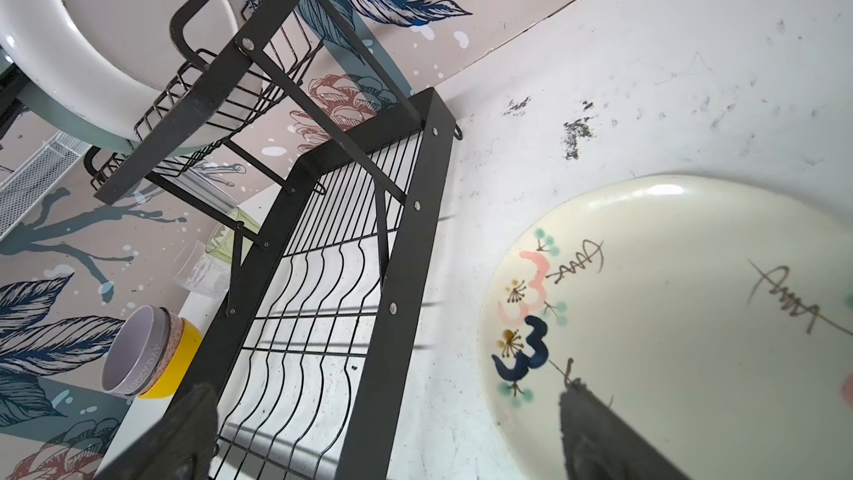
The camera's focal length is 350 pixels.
end effector lateral offset to the white plate at (747,387) = right 0.175 m
the white plate at (747,387) distance along gripper axis = 0.048 m
